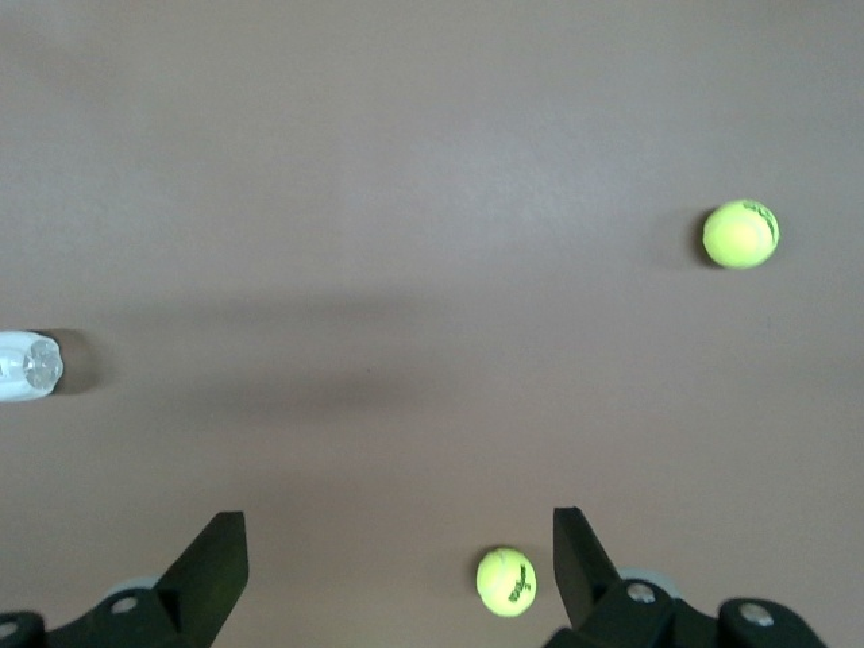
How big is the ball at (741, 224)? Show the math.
True span ≈ 6.7 cm
Edge pixels: (741, 200), (741, 267)
Span in pixels = 267 - 200 = 67 px
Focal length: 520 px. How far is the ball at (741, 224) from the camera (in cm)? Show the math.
Distance from the camera = focal length * true span / span in pixels = 520 * 6.7 / 67 = 52.0 cm
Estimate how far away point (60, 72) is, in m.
0.538
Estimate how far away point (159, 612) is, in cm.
10.2
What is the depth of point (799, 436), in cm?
59.8
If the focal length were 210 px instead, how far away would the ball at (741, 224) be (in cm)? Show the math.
Distance from the camera = focal length * true span / span in pixels = 210 * 6.7 / 67 = 21.0 cm
